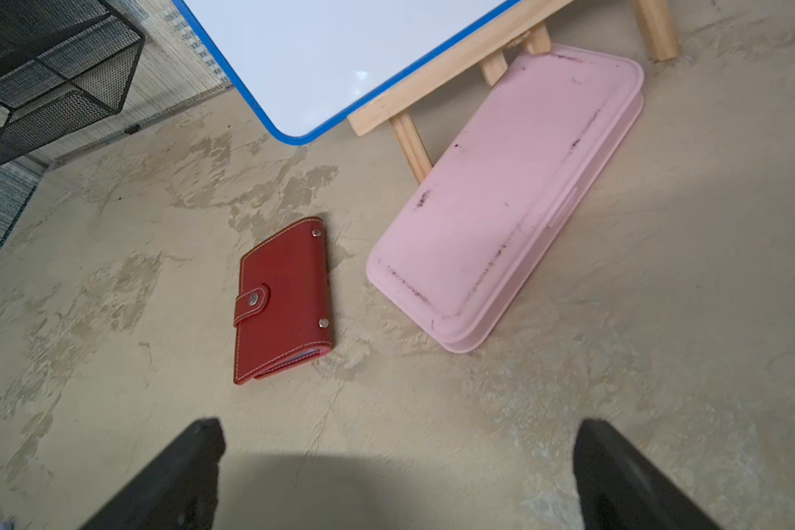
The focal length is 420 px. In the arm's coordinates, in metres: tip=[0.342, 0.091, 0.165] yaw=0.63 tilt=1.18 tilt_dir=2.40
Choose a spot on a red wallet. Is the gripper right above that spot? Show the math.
Red wallet: at (281, 307)
Where the gripper would land: (537, 510)
Gap right in the picture ~ -0.157 m
Gap up in the picture ~ 0.118 m
Picture right, in the arm's axes = (cos(yaw), sin(yaw)) = (cos(0.63), sin(0.63)) = (0.808, 0.589)
Picture up, in the arm's axes = (-sin(yaw), cos(yaw)) = (-0.589, 0.808)
Move = gap right * picture right + gap up * picture up = -0.157 * (0.808, 0.589) + 0.118 * (-0.589, 0.808) = (-0.196, 0.003) m
Goal = tip + move = (0.342, 0.091) + (-0.196, 0.003) = (0.146, 0.094) m
Length of the move = sqrt((-0.196)**2 + 0.003**2) = 0.196 m
Lined up (within 0.02 m)? 0.196 >= 0.02, so no
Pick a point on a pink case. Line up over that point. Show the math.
Pink case: at (452, 260)
Where the gripper would land: (537, 510)
Gap right in the picture ~ -0.020 m
Gap up in the picture ~ 0.114 m
Picture right, in the arm's axes = (cos(yaw), sin(yaw)) = (cos(0.63), sin(0.63)) = (0.808, 0.589)
Picture up, in the arm's axes = (-sin(yaw), cos(yaw)) = (-0.589, 0.808)
Move = gap right * picture right + gap up * picture up = -0.020 * (0.808, 0.589) + 0.114 * (-0.589, 0.808) = (-0.083, 0.080) m
Goal = tip + move = (0.342, 0.091) + (-0.083, 0.080) = (0.259, 0.171) m
Length of the move = sqrt((-0.083)**2 + 0.080**2) = 0.115 m
Lined up before the move (within 0.02 m)? 0.115 >= 0.02, so no
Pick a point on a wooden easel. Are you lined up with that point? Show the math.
Wooden easel: at (519, 28)
Where the gripper would land: (537, 510)
Gap right in the picture ~ 0.051 m, ignoring height (the point only appears left of the landing spot because of the viewpoint)
Gap up in the picture ~ 0.211 m
Picture right, in the arm's axes = (cos(yaw), sin(yaw)) = (cos(0.63), sin(0.63)) = (0.808, 0.589)
Picture up, in the arm's axes = (-sin(yaw), cos(yaw)) = (-0.589, 0.808)
Move = gap right * picture right + gap up * picture up = 0.051 * (0.808, 0.589) + 0.211 * (-0.589, 0.808) = (-0.083, 0.201) m
Goal = tip + move = (0.342, 0.091) + (-0.083, 0.201) = (0.259, 0.292) m
Length of the move = sqrt((-0.083)**2 + 0.201**2) = 0.217 m
Lined up (within 0.02 m)? 0.217 >= 0.02, so no
